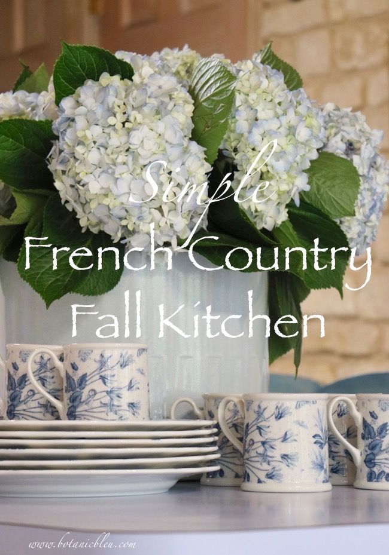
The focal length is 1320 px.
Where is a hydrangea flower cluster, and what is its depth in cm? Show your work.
Position in the image: (127, 153)
Opposite edges: (118, 52), (141, 246)
Size in the image = sqrt((141 - 118)^2 + (246 - 52)^2) = 195 px
Real size: about 19.6 cm
Distance from the camera = focal length * real size / size in the image = 1320 * 19.6 / 195 = 132.7 cm
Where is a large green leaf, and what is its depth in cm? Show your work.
Position in the image: (238, 255)
Opposite edges: (193, 241), (300, 269)
Size in the image = sqrt((300 - 193)^2 + (269 - 241)^2) = 111 px
Real size: about 11.6 cm
Distance from the camera = focal length * real size / size in the image = 1320 * 11.6 / 111 = 137.9 cm
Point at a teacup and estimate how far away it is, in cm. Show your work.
Position in the image: (100, 381)
Opposite edges: (28, 374), (148, 387)
Size in the image = sqrt((148 - 28)^2 + (387 - 374)^2) = 121 px
Real size: about 11.6 cm
Distance from the camera = focal length * real size / size in the image = 1320 * 11.6 / 121 = 126.5 cm
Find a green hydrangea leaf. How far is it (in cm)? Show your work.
Position in the image: (64, 270)
Opposite edges: (18, 257), (120, 273)
Size in the image = sqrt((120 - 18)^2 + (273 - 257)^2) = 103 px
Real size: about 10.6 cm
Distance from the camera = focal length * real size / size in the image = 1320 * 10.6 / 103 = 135.8 cm
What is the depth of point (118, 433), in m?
1.209
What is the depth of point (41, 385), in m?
1.314
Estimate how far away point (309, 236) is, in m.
1.456
